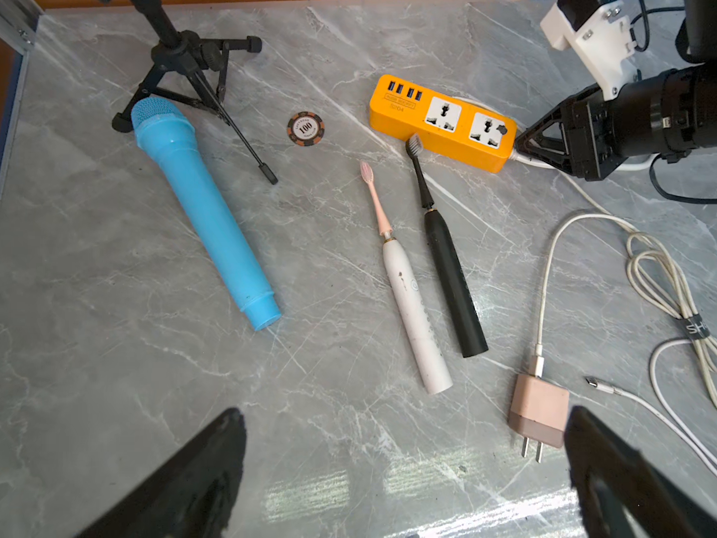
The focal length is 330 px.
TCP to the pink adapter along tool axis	13 centimeters
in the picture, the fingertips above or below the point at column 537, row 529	Above
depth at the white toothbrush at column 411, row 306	30 centimeters
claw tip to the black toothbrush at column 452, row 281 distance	22 centimeters
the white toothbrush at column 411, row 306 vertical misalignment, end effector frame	10 centimeters down
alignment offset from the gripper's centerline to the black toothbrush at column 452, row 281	4 centimeters to the right, 9 centimeters down
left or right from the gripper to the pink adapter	Right
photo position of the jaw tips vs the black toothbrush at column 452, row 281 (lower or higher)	Lower
